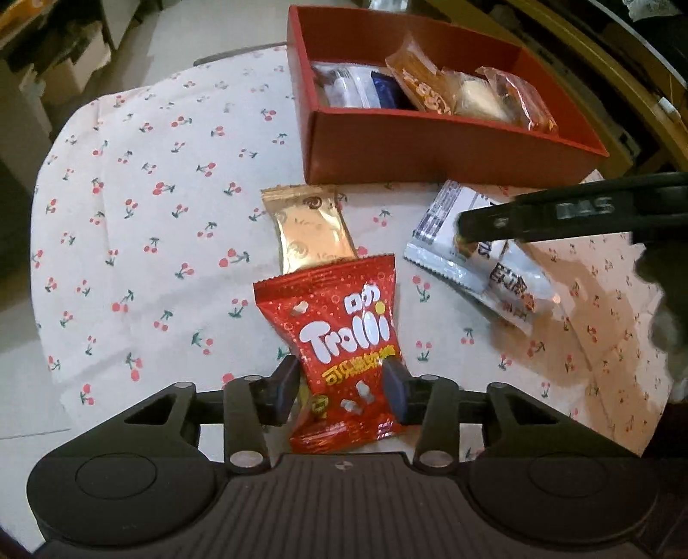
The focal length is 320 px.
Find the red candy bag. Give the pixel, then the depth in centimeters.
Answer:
(344, 340), 15.1 centimeters

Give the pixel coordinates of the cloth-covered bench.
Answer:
(142, 224)

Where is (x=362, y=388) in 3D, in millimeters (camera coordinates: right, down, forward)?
(9, 46, 146)

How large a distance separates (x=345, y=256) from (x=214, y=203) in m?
0.098

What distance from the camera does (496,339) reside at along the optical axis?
0.200 meters

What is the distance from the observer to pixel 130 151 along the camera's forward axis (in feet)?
0.678

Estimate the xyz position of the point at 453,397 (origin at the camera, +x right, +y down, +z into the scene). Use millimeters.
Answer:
(33, 32, 89)

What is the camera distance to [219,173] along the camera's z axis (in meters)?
0.212

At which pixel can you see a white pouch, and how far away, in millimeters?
[516, 284], 197 millimeters

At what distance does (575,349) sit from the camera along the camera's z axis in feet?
0.681

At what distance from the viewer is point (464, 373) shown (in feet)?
0.617

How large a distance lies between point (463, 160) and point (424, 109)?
0.155 feet

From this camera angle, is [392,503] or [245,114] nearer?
[392,503]

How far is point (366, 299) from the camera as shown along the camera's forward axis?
161mm

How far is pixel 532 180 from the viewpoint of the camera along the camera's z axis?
248 millimetres

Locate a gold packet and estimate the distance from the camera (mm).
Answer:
[312, 228], 197 mm

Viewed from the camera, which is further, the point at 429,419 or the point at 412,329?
the point at 412,329

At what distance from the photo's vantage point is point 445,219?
0.203 m

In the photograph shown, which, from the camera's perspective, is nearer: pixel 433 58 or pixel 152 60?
pixel 433 58

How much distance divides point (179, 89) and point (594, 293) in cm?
43.6

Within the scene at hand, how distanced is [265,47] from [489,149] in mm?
323
